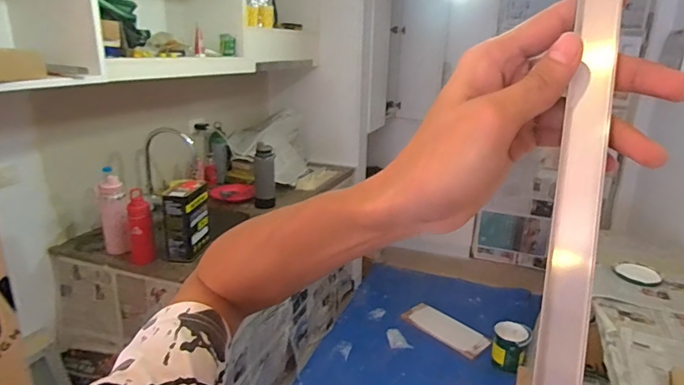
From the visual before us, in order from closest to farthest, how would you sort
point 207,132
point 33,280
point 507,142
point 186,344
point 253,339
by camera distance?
point 507,142 → point 186,344 → point 33,280 → point 253,339 → point 207,132

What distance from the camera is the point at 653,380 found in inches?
47.46

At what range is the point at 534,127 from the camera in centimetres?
23.6

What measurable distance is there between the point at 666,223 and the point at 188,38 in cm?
269.2

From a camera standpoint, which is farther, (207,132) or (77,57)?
(207,132)

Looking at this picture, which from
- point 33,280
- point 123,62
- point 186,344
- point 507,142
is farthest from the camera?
point 33,280

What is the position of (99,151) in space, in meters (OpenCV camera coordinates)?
(-0.985, -0.170, 1.906)

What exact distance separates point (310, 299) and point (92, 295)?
47.06 inches

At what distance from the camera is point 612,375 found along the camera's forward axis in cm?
125.0

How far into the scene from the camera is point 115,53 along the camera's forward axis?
149.9 centimetres

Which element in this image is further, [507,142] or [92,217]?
[92,217]

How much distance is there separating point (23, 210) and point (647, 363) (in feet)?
6.815

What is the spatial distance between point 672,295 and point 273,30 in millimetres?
2275

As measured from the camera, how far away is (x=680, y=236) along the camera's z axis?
215.4cm

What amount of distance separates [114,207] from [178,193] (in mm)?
253

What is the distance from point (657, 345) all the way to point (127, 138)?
2171 mm

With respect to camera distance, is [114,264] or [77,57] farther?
[114,264]

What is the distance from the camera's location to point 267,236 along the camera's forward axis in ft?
1.067

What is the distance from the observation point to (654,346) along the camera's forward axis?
53.81 inches

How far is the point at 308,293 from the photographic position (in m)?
2.597

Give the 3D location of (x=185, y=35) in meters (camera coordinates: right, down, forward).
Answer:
(-0.742, -0.757, 2.184)

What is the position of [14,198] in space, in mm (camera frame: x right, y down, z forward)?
(-1098, 17, 1593)

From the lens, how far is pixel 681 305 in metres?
1.601
